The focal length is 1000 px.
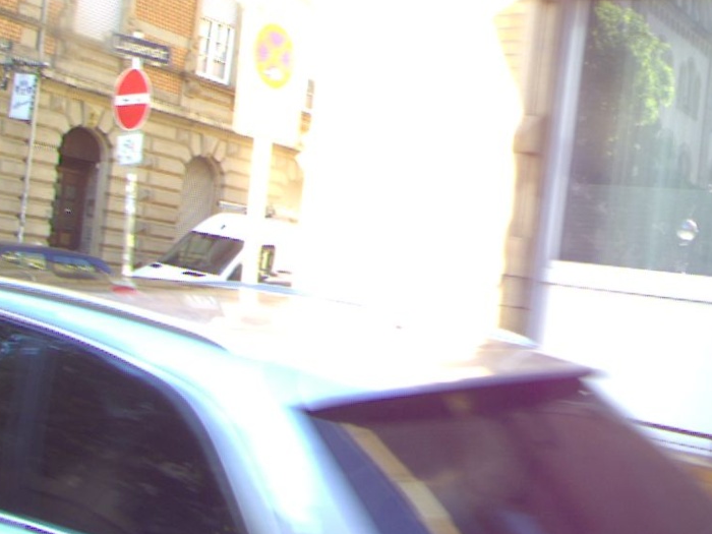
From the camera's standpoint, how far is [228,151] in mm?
24273

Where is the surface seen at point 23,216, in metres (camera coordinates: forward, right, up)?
(20.43, -6.17, 0.88)

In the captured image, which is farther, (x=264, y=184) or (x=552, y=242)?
(x=264, y=184)

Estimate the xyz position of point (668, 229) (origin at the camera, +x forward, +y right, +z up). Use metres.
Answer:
(5.87, 1.89, 0.23)

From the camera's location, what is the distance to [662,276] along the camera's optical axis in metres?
5.78

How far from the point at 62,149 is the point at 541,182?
675 inches

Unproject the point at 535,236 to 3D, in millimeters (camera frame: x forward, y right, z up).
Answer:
(5876, 1071, 176)

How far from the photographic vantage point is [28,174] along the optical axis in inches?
805

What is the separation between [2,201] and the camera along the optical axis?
20.1 metres

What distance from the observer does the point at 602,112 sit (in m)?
6.24

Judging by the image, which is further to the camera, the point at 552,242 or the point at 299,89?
the point at 299,89

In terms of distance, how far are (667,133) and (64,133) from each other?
1699cm

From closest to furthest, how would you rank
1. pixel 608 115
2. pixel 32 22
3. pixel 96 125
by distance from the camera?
pixel 608 115 → pixel 32 22 → pixel 96 125

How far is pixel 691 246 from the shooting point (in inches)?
227

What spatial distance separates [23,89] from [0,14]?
1.52m

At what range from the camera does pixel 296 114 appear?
6783 mm

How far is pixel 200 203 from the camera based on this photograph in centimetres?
2422

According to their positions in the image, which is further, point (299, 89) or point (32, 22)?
point (32, 22)

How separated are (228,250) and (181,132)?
147 inches

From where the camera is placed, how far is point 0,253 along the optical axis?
53.6ft

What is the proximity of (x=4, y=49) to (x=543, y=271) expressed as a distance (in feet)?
53.2

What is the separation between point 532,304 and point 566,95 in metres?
1.23

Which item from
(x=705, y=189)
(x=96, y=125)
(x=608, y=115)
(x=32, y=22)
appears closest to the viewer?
(x=705, y=189)
